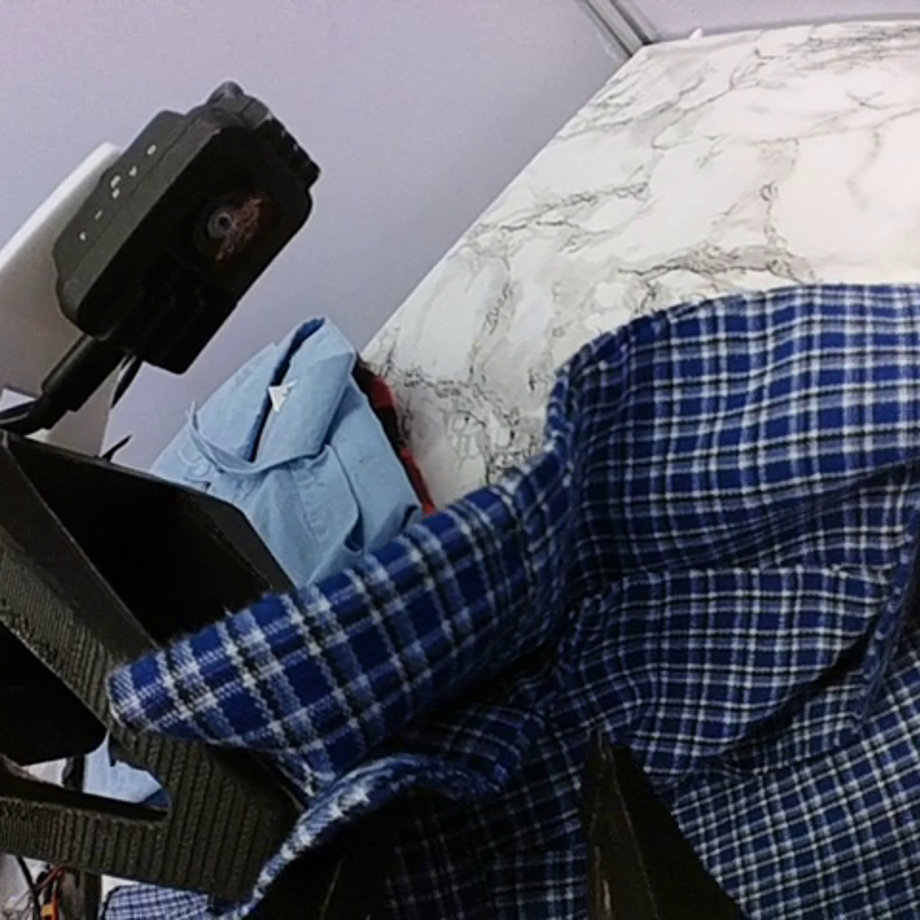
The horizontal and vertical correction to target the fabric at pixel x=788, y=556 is 6.0 cm right and 2.1 cm up.
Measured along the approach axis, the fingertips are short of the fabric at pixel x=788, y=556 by 3.1 cm.
